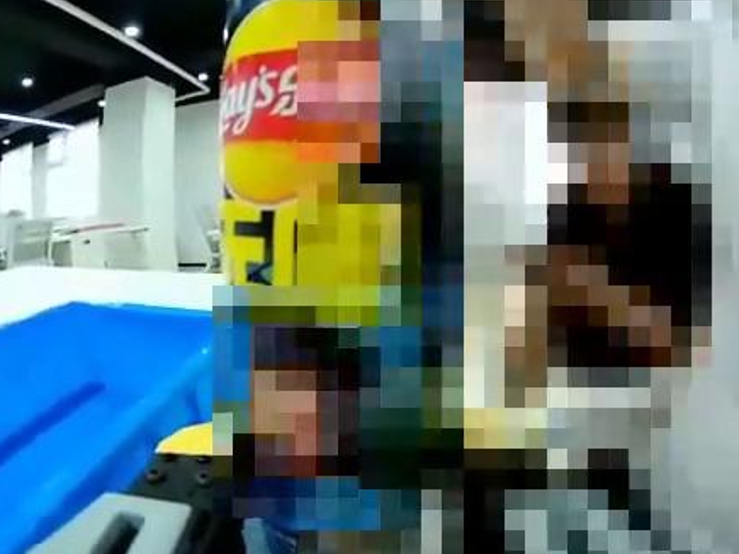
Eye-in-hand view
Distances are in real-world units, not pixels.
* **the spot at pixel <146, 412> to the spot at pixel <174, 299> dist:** 462 millimeters.
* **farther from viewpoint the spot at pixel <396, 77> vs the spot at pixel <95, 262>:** The spot at pixel <95, 262>.
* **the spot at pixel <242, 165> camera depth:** 72 millimeters.
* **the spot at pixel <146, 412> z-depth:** 99 millimeters.
